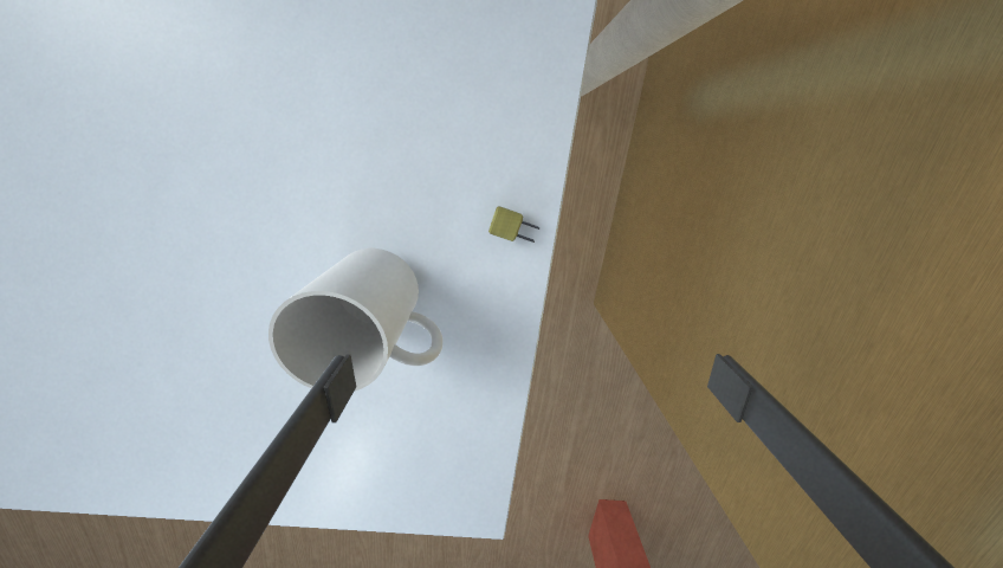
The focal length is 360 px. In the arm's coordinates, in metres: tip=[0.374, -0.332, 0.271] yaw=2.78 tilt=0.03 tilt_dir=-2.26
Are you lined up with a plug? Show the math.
Plug: pixel (508, 224)
Where the gripper would land: (507, 220)
Offset right in the image ≈ 0.000 m
Offset up in the image ≈ -0.002 m
Image right, in the arm's axes = (cos(yaw), sin(yaw)) = (cos(2.78), sin(2.78)) = (-0.935, 0.354)
Image up, in the arm's axes = (-sin(yaw), cos(yaw)) = (-0.354, -0.935)
Move = offset right × image right + offset up × image up = 0.000 × (-0.935, 0.354) + (-0.002) × (-0.354, -0.935) = (0.001, 0.002) m
Target = tip + move = (0.374, -0.332) + (0.001, 0.002) = (0.375, -0.330) m
Distance to move = √(0.001² + 0.002²) = 0.002 m
Lined up (within 0.02 m)? 0.002 < 0.02, so yes
